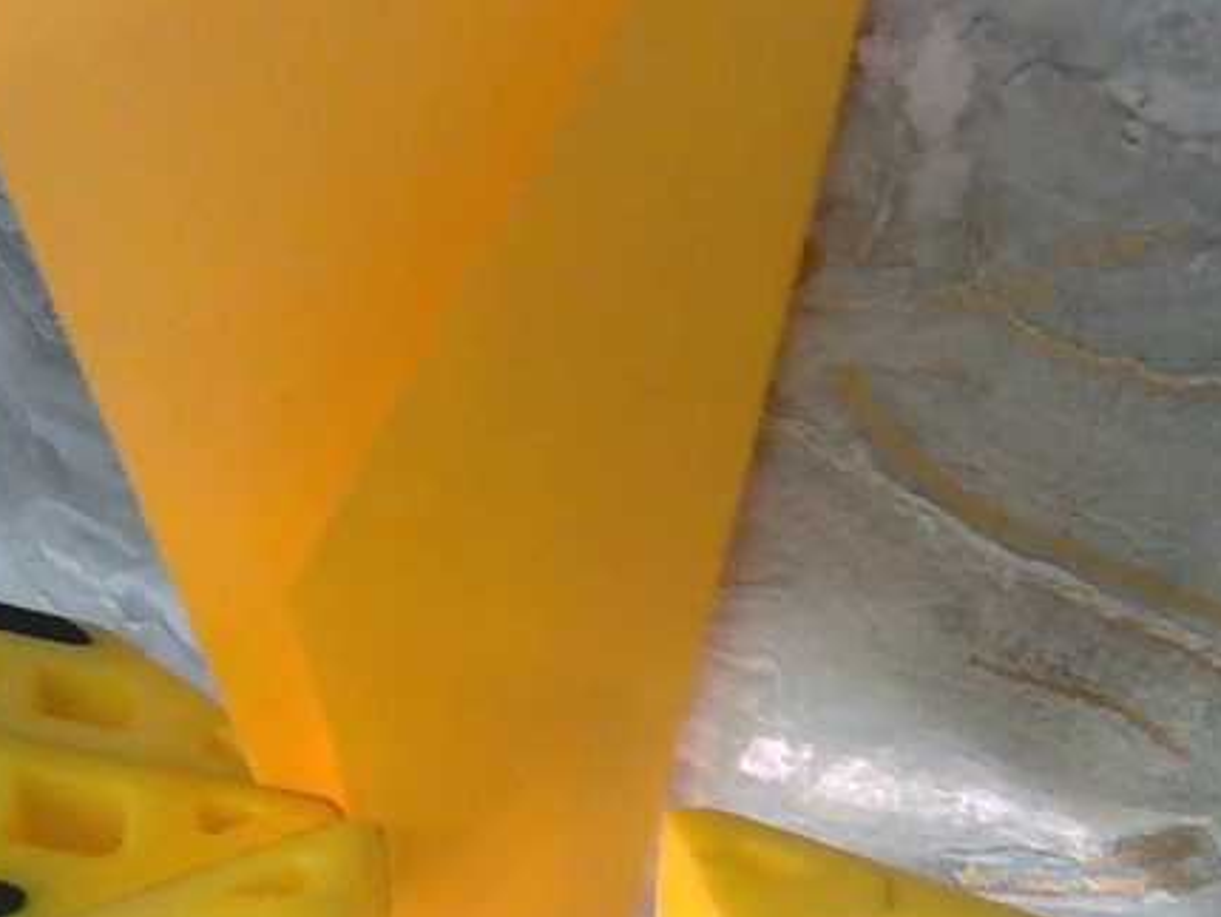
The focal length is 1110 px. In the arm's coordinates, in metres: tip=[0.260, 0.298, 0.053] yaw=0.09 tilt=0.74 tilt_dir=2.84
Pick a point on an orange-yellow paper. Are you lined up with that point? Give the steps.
Orange-yellow paper: pixel (461, 532)
Spot straight below the gripper: (736, 727)
Gap right in the picture ≈ -0.010 m
Gap up in the picture ≈ 0.027 m
Picture right, in the arm's axes = (cos(yaw), sin(yaw)) = (cos(0.09), sin(0.09)) = (0.996, 0.090)
Picture up, in the arm's axes = (-sin(yaw), cos(yaw)) = (-0.090, 0.996)
Move = gap right × picture right + gap up × picture up = -0.010 × (0.996, 0.090) + 0.027 × (-0.090, 0.996) = (-0.012, 0.026) m
Goal = tip + move = (0.260, 0.298) + (-0.012, 0.026) = (0.248, 0.324) m
Length of the move = √((-0.012)² + 0.026²) = 0.029 m
Lined up (within 0.02 m)? 0.029 ≥ 0.02, so no
